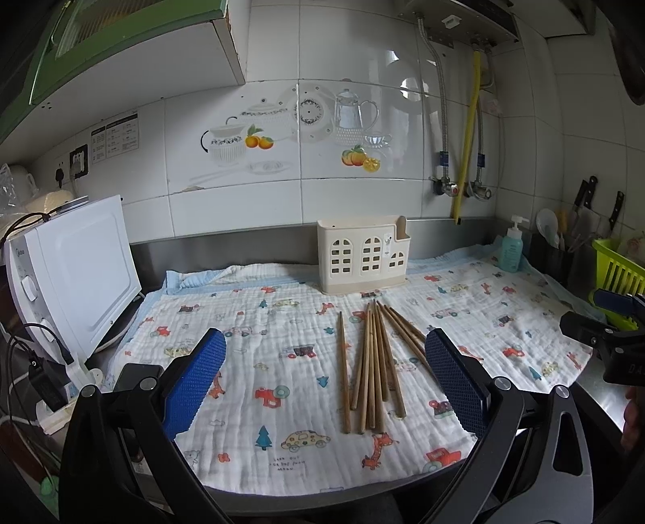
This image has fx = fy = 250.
Depth reading at the point at [523, 190]?
[A] 267 millimetres
[B] 828 millimetres
[C] 389 millimetres
[D] 568 millimetres
[D] 568 millimetres
Depth reading at the point at [349, 273]?
[A] 135 millimetres
[B] 495 millimetres
[C] 259 millimetres
[B] 495 millimetres
Depth reading at the point at [493, 232]?
[A] 706 millimetres
[B] 378 millimetres
[A] 706 millimetres
